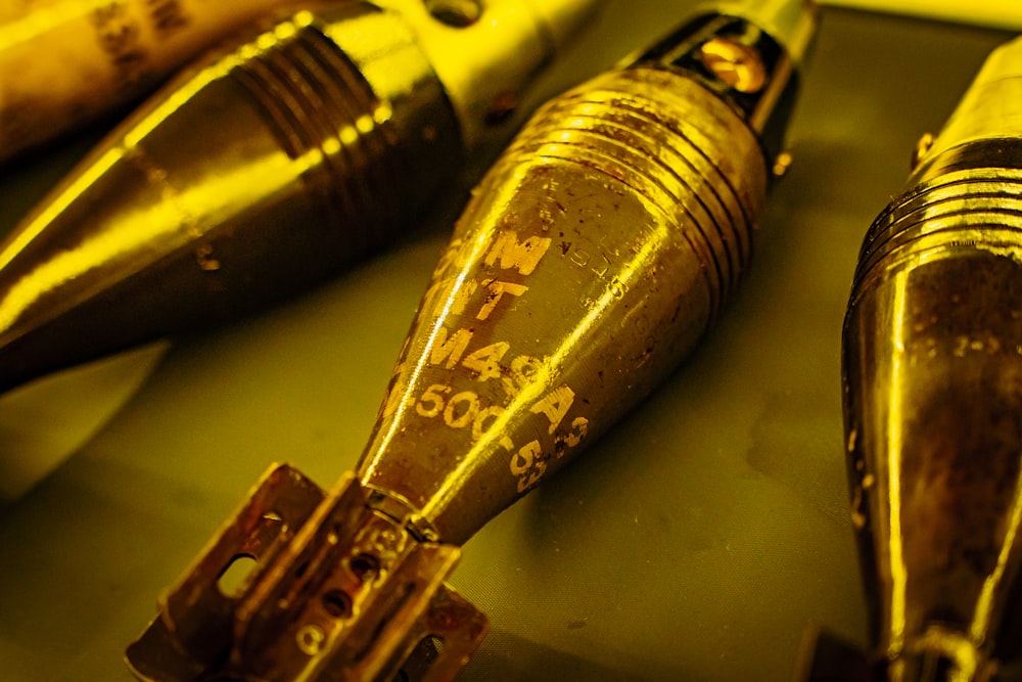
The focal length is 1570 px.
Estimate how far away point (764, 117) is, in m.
0.44
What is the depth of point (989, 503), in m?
0.33
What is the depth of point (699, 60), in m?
0.44
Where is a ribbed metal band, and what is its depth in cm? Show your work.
Location: (663, 160)
Edge pixels: (569, 94), (753, 223)
Size in the image = sqrt((753 - 569)**2 + (223 - 94)**2) = 225 px
Physical size ~ 5.9 cm
Depth = focal length * physical size / size in the image = 1570 * 5.9 / 225 = 41.2 cm
